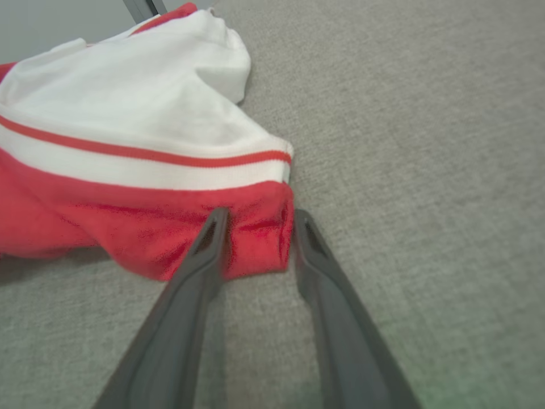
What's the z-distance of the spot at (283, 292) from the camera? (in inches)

3.4 inches

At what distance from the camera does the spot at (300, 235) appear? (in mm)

87 millimetres

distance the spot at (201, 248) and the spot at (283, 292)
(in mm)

29 millimetres

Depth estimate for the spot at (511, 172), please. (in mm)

89 millimetres

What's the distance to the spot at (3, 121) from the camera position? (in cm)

11.5 centimetres

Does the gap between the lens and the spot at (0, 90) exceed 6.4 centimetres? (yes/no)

Yes

